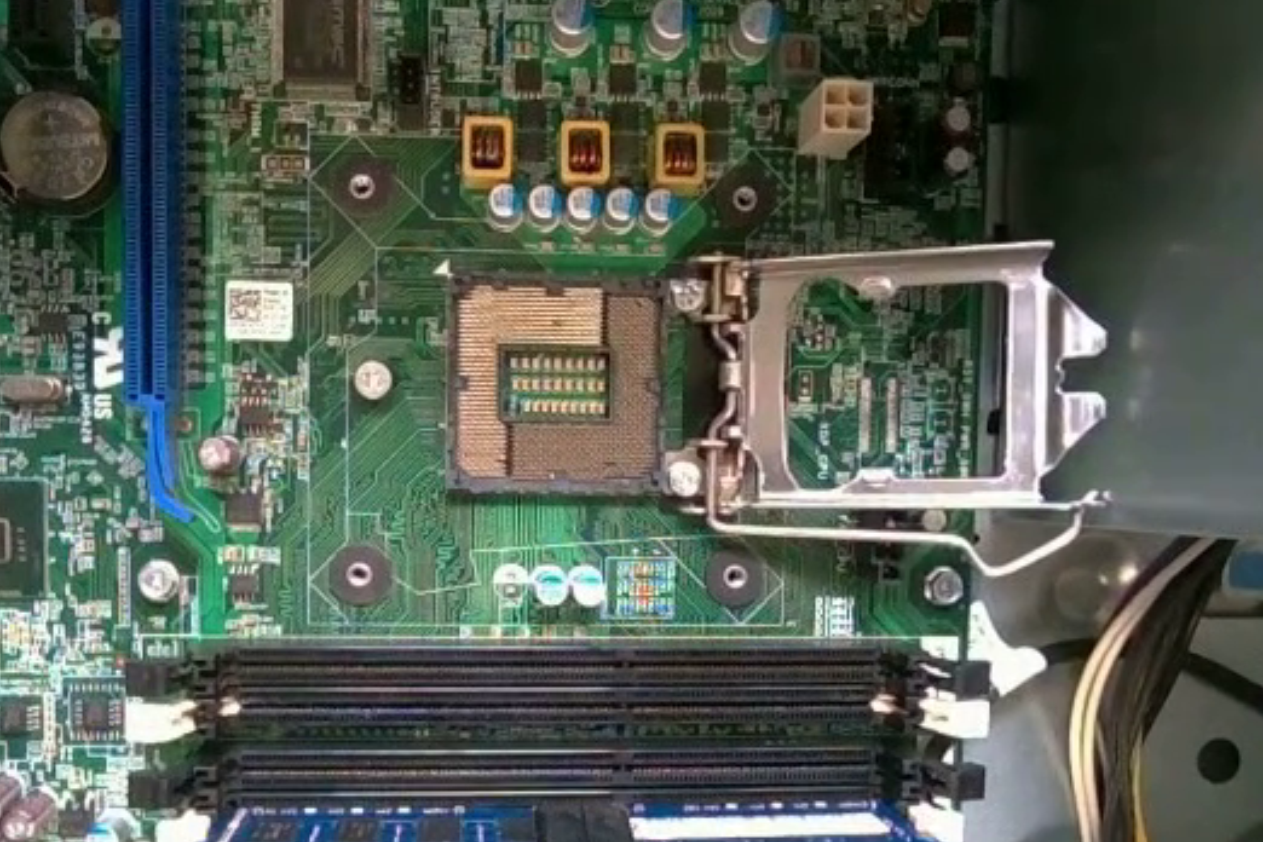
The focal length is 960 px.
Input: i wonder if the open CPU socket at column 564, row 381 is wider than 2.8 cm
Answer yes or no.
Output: yes
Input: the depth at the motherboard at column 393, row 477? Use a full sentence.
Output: The motherboard at column 393, row 477 lies at roughly 18.9 cm from the camera.
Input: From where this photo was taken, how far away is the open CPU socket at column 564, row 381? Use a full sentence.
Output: Measured from the camera, the open CPU socket at column 564, row 381 is 18.9 cm away.
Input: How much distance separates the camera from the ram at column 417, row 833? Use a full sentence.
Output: From the lens, the ram at column 417, row 833 is about 17.6 cm away.
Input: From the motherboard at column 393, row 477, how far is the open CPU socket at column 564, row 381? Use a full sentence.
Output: The 3D distance between the motherboard at column 393, row 477 and the open CPU socket at column 564, row 381 comes to 3.9 cm.
